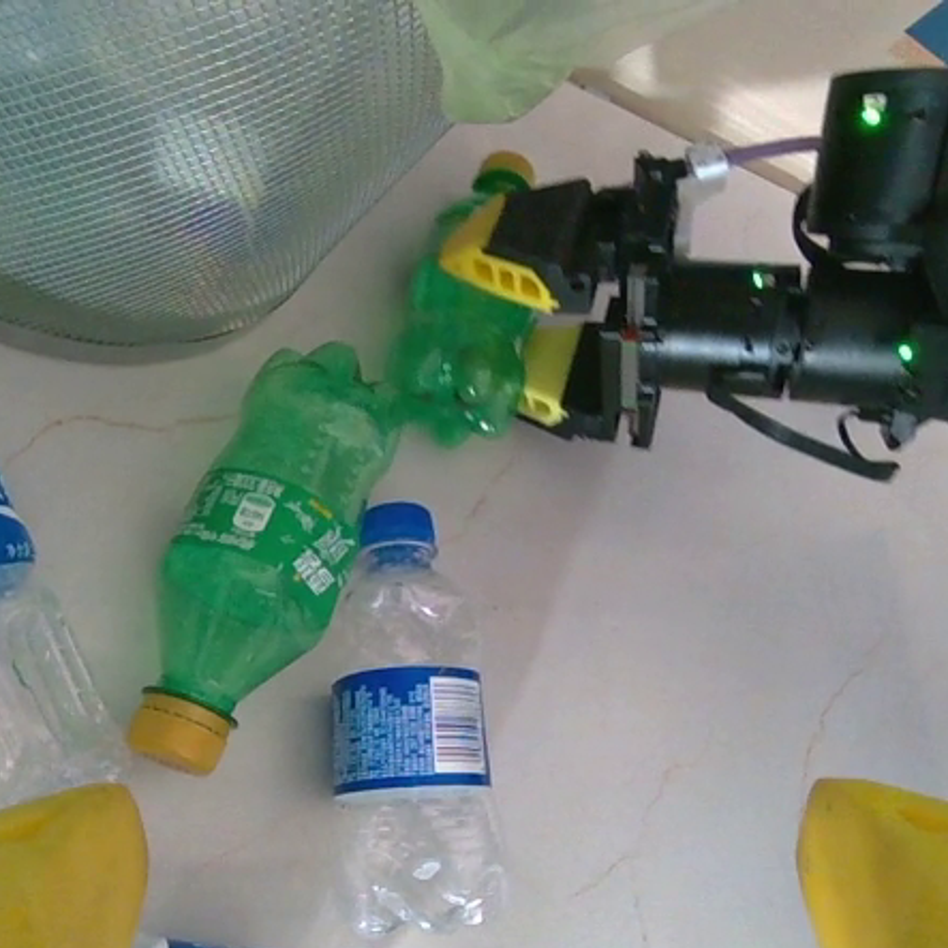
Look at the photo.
Right or left: which way to slide the gripper toward the yellow-capped green bottle @ (274, 544)?
left
Estimate how far the crushed green bottle @ (461, 364) sits to the left or right of the gripper tips. Give it in cm. Count left as positive.
0.2
How far away does the crushed green bottle @ (461, 364) sit from the point where this was shot? Give it in cm.
35.6
